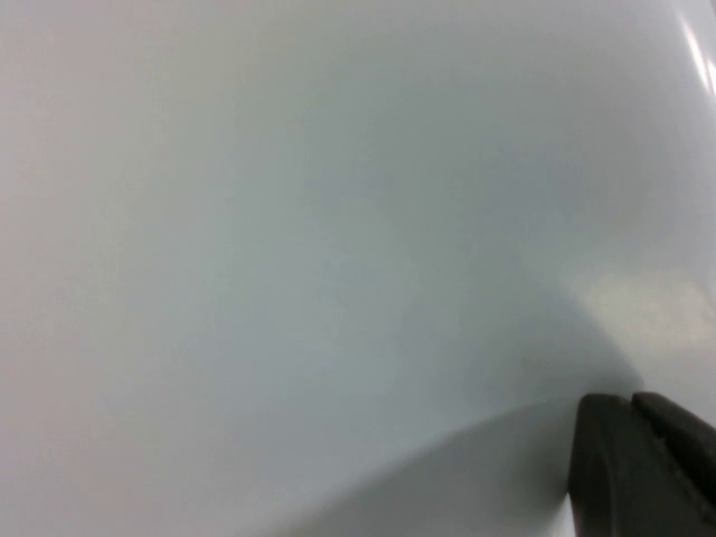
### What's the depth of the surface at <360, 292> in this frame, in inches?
Somewhere near 4.1 in.

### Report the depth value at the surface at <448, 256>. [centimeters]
Estimated at 10.8 cm.

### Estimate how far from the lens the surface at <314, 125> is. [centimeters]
10.0 cm or so.

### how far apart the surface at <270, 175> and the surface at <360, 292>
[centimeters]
They're about 2.2 cm apart.

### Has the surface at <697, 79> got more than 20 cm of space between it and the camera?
no

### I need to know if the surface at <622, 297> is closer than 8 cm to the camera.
no

